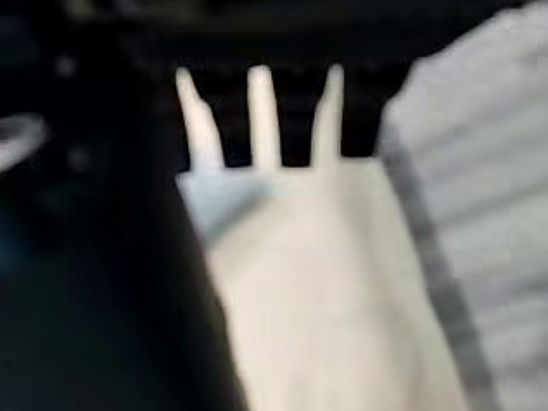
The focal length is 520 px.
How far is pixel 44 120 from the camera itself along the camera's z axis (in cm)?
6.1

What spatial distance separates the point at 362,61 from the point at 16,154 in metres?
0.045

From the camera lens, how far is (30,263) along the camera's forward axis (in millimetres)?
61

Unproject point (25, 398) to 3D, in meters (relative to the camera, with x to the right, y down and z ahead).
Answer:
(-0.034, 0.026, 0.073)

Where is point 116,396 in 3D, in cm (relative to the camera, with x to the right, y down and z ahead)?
(-2.2, 2.6, 7.4)

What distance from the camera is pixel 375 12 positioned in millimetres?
61

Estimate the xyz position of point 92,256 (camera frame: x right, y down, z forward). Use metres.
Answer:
(-0.022, 0.006, 0.063)

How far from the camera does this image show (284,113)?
0.365ft

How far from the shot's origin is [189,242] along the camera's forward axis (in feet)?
0.244

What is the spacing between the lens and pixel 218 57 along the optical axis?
7.0cm

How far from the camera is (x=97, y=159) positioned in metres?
0.063

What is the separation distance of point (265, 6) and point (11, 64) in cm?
3.0

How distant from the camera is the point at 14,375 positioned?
0.070 metres

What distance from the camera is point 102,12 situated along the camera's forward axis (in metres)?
0.060
